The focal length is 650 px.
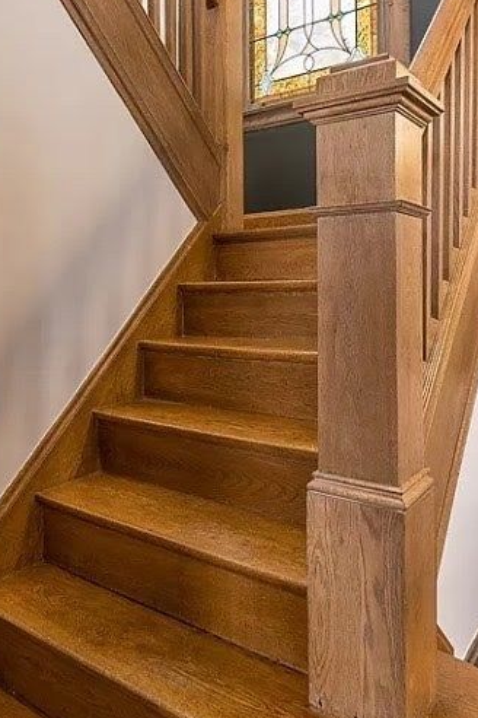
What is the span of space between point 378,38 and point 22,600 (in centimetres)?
304

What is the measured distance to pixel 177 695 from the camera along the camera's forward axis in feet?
4.32

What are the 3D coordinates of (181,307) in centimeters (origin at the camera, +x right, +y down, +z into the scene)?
(-22, -20, 237)

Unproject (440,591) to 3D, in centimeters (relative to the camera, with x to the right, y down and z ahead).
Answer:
(49, 56, 177)

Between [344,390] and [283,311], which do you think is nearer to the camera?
[344,390]

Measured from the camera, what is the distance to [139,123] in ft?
6.90

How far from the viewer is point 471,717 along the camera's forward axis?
132 cm

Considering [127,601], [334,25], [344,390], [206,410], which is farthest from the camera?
[334,25]

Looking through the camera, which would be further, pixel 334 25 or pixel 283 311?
pixel 334 25

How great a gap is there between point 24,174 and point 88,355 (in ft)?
1.91

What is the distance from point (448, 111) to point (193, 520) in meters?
1.17

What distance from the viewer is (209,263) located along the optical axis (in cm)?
252

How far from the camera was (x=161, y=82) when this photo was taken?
84.5 inches

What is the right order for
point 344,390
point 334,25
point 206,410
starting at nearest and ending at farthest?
1. point 344,390
2. point 206,410
3. point 334,25

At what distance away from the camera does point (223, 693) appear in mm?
1327

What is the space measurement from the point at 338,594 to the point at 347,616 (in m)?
0.04

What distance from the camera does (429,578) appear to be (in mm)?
1266

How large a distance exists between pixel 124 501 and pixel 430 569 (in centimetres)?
81

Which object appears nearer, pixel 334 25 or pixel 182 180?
pixel 182 180

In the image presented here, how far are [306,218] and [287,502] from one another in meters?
1.54

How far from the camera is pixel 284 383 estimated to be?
1877 millimetres

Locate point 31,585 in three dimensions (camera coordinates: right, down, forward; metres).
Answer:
(-0.54, 0.57, 1.71)

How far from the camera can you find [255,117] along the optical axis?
12.0 ft
